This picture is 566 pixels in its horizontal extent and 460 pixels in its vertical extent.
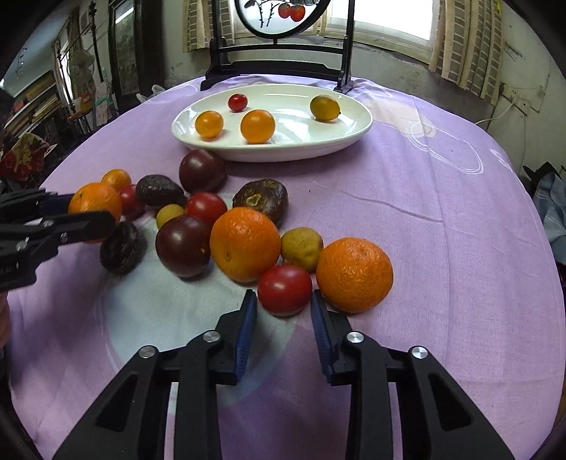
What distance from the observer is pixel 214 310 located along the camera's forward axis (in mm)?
124

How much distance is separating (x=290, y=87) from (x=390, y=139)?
0.193 metres

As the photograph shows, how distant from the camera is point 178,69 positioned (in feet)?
3.478

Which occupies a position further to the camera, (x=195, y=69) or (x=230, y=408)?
(x=195, y=69)

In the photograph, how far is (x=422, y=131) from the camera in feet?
0.905

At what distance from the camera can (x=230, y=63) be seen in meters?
0.456

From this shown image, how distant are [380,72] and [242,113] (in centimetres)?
89.8

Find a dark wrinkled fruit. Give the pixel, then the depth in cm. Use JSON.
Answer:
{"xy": [122, 247], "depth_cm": 12.6}

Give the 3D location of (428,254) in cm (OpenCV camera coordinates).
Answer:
(11.5, 1.1, 14.7)

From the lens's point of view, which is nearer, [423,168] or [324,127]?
[423,168]

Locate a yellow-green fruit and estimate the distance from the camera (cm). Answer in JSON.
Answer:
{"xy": [301, 248], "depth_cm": 12.6}

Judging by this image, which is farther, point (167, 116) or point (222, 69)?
point (222, 69)

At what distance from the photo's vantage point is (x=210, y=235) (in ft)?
0.419

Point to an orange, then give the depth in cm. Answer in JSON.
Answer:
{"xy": [354, 274], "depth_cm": 10.3}

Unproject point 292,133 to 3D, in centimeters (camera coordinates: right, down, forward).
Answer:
(1.1, -13.0, 24.1)

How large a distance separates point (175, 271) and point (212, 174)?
8.8cm

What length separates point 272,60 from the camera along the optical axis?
39.3cm

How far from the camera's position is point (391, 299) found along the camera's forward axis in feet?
0.414

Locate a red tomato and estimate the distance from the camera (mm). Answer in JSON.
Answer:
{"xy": [285, 289], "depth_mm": 109}

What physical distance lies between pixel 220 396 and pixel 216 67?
0.663 meters

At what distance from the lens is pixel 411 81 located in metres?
0.677
